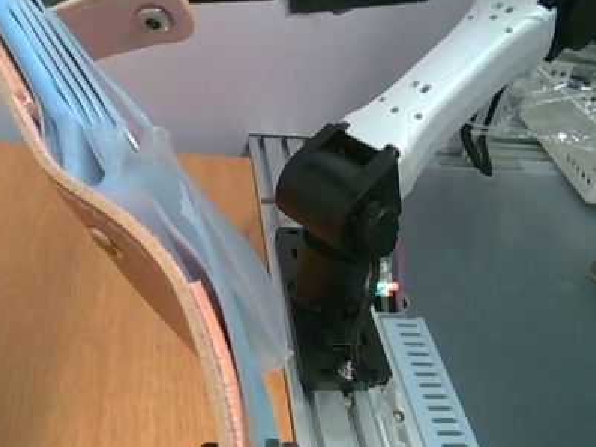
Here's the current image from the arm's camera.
Q: So which is further, the spot at pixel (183, 69) or the spot at pixel (144, 323)?
A: spot at pixel (183, 69)
Q: I'd like the distance from the camera to the spot at pixel (89, 276). [centimeters]
A: 49.6
Q: I wonder if the spot at pixel (201, 107) is further away from the camera than the spot at pixel (499, 279).
A: Yes
Q: The spot at pixel (322, 252) is it farther from camera than the spot at pixel (266, 39)?
A: No
